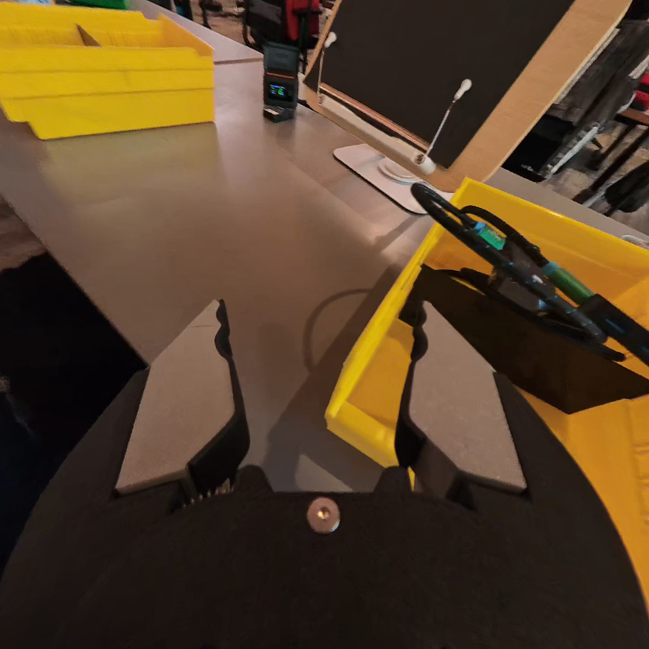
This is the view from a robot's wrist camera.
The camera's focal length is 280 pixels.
- farther item, the lit screen at (278, 89) vs the divided yellow bin at (98, 85): The lit screen
- point (524, 240) vs the white stand at (367, 160) nearer camera: Point (524, 240)
- larger camera distance point (222, 458) or point (246, 249): Point (246, 249)
